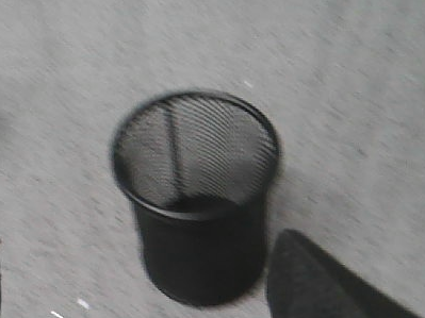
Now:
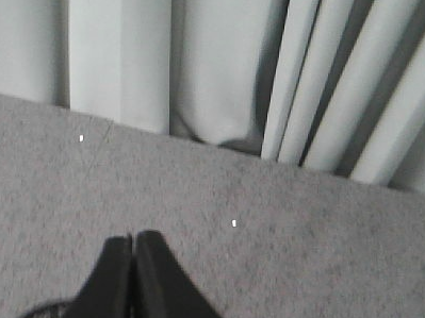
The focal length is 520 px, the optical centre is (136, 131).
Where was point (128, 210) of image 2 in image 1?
[215, 39]
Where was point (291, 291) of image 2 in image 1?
[417, 86]
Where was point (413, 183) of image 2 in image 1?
out of view
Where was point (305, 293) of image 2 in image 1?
out of view
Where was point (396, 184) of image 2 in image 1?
out of view
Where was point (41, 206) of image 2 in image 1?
[122, 49]
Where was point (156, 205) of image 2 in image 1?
[246, 30]
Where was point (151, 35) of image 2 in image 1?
out of view
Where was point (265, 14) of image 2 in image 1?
out of view
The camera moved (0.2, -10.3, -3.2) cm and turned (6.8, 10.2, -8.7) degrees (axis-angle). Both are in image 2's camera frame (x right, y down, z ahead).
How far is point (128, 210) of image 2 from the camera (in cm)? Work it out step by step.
In image 1: (215, 39)
Lens distortion: small
With the camera's turn undone = (215, 39) rotated by (-6.8, -10.2, 8.7) degrees = (130, 108)
Parallax in y = 108 - 210 = -102 px
Pixels from centre = 108 - 131 = -23 px
Depth = (focal length * move down - pixels from centre * move ahead) / parallax = (520 * (-10.3) - (-23) * (-3.2)) / (-102) = (-5356 - 73.6) / (-102) = -5429.6 / (-102) = 53.2 cm
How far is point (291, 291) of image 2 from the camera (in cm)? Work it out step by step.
In image 1: (417, 86)
Lens distortion: small
With the camera's turn undone = (417, 86) rotated by (-6.8, -10.2, 8.7) degrees = (306, 182)
Parallax in y = 182 - 291 = -109 px
Pixels from centre = 182 - 131 = 51 px
Depth = (focal length * move down - pixels from centre * move ahead) / parallax = (520 * (-10.3) - 51 * (-3.2)) / (-109) = (-5356 - (-163.2)) / (-109) = -5192.8 / (-109) = 47.6 cm
